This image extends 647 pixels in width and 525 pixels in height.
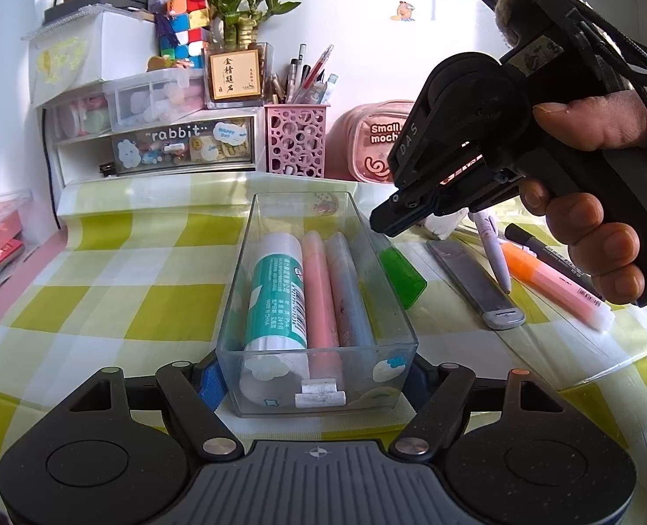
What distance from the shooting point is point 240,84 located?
0.316 metres

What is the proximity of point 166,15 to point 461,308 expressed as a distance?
42.4 centimetres

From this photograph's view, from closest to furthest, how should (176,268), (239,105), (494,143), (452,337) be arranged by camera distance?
(494,143) < (452,337) < (176,268) < (239,105)

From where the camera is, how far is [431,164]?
15.1 centimetres

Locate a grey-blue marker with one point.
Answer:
(349,295)

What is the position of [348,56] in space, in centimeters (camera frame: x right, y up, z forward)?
(3.4, 27.2, 36.7)

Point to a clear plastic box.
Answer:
(301, 197)

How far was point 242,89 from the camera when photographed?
1.048ft

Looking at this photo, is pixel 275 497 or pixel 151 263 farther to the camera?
pixel 151 263

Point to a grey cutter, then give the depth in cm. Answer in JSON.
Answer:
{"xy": [476, 277], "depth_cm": 22.0}

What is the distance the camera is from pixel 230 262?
234 millimetres

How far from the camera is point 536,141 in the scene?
112 mm

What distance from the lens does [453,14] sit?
1.086 feet

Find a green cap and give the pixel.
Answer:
[404,277]

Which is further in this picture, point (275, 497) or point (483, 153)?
point (483, 153)

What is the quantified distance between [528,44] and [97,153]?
0.385m

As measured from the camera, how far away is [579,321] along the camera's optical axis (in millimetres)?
182

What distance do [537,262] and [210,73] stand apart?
14.73 inches

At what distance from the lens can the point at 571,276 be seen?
21.1 centimetres

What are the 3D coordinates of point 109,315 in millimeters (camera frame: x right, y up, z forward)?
(-137, -33, 175)

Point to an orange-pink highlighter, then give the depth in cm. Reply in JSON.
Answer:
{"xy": [550, 277], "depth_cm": 20.7}

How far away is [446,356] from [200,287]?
0.517 feet

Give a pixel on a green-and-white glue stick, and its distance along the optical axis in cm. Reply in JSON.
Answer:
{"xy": [277, 286], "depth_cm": 15.3}
